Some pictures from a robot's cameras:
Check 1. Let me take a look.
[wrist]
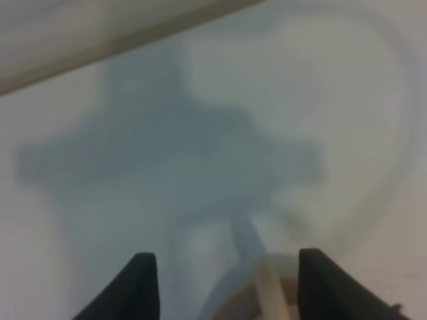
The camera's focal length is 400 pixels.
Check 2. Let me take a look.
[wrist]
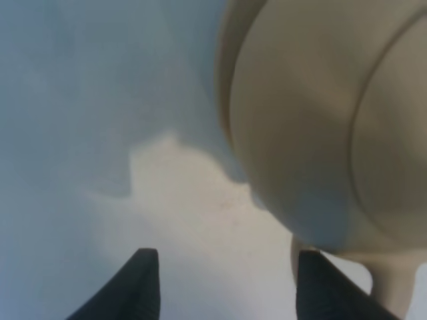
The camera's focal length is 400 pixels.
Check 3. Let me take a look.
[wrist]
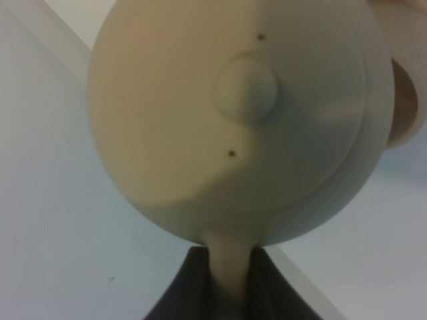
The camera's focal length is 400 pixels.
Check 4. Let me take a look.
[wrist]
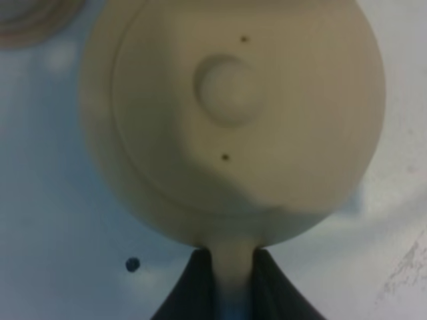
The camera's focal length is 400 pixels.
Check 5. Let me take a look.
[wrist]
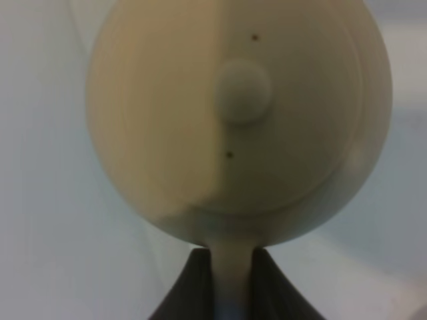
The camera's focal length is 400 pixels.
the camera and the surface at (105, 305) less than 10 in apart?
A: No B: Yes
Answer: A
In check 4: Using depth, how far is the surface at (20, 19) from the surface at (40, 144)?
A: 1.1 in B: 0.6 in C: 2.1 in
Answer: C
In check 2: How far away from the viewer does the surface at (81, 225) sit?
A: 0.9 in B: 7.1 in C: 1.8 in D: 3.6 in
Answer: B
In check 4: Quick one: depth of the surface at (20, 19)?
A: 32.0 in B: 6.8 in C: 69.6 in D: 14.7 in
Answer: B
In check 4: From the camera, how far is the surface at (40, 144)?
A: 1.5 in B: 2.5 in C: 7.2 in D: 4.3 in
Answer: C
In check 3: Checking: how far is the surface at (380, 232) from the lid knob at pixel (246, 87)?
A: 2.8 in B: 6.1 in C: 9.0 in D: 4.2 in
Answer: C
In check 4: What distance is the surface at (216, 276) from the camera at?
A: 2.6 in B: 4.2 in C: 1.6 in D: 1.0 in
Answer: B
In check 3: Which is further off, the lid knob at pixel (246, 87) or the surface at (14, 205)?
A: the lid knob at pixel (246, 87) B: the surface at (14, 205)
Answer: B
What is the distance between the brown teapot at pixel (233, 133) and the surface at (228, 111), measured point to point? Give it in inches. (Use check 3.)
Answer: 0.2 in
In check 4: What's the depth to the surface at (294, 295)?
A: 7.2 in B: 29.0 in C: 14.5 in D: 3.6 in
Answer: D
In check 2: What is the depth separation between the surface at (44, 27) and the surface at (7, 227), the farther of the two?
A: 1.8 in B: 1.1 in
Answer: B
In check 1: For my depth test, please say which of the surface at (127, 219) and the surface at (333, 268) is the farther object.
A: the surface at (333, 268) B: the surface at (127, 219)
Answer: B
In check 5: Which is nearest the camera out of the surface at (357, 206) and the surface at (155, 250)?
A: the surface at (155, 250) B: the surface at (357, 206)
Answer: B
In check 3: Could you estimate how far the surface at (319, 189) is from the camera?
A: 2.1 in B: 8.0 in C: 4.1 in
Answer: C
